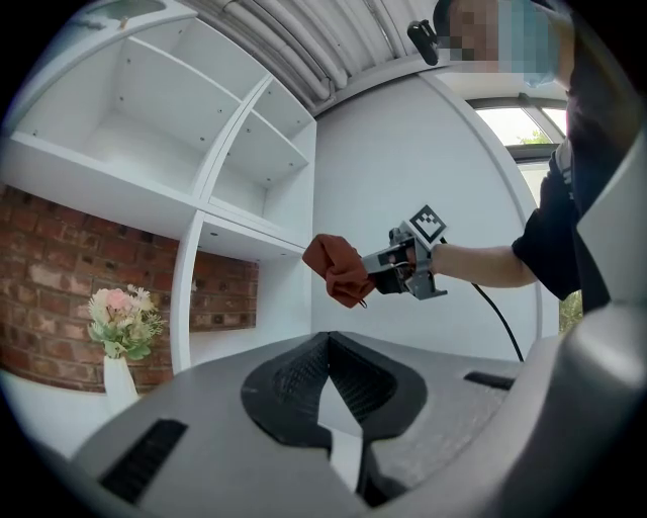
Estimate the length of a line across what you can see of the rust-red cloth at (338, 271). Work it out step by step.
Actual size: about 6.9 cm
Edges: (325, 281), (360, 256)
Apparent size = sqrt((360 - 325)^2 + (281 - 256)^2) = 43 px
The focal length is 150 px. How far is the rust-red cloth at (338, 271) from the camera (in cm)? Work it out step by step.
Distance = focal length * actual size / apparent size = 150 * 6.9 / 43 = 24.1 cm
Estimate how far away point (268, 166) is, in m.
0.50
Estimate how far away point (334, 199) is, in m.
0.86
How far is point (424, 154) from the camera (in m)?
0.60
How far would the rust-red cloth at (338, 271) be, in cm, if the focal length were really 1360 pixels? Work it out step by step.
Distance = focal length * actual size / apparent size = 1360 * 6.9 / 43 = 218.2 cm
